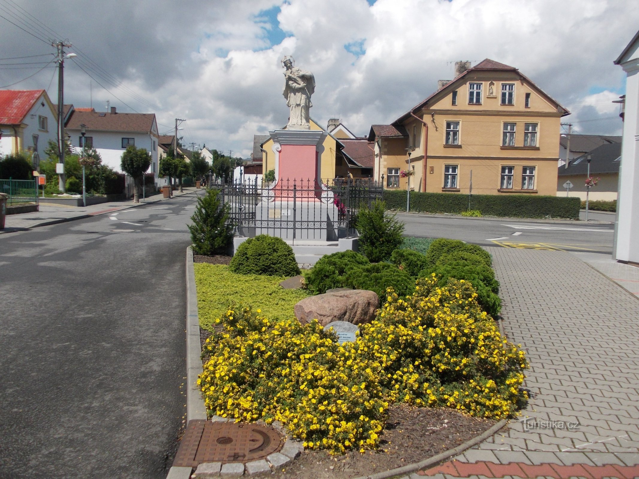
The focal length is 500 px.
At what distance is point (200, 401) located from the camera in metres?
4.61

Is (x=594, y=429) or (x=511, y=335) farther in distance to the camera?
(x=511, y=335)

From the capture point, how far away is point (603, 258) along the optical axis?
570 inches

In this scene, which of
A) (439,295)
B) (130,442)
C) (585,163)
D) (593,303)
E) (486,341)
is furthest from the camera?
(585,163)

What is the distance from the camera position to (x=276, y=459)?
146 inches

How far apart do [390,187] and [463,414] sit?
122 ft

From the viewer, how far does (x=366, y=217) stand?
38.4 ft

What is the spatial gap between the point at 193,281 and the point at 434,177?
30001mm

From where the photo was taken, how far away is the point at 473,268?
26.6 feet

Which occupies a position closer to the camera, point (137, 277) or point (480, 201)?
point (137, 277)

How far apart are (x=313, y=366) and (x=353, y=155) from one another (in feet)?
151

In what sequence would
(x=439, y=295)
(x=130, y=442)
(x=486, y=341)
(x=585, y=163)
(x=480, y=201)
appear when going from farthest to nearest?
(x=585, y=163) > (x=480, y=201) > (x=439, y=295) > (x=486, y=341) > (x=130, y=442)

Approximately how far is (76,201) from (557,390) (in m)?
30.2

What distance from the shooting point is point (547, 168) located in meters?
36.7

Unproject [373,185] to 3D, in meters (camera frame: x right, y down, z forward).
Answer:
(1.43, -1.45, 13.43)

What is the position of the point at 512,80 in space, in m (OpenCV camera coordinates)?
(13.72, -11.30, 35.84)

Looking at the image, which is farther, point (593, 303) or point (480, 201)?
point (480, 201)

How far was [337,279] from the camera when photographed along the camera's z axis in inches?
318

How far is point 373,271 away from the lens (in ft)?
26.6

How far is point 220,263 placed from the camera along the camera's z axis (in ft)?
37.2

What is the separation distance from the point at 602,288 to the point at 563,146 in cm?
7785

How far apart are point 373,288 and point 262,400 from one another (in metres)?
3.38

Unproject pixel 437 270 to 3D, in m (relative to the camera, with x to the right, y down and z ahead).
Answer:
(1.92, 0.51, 8.18)
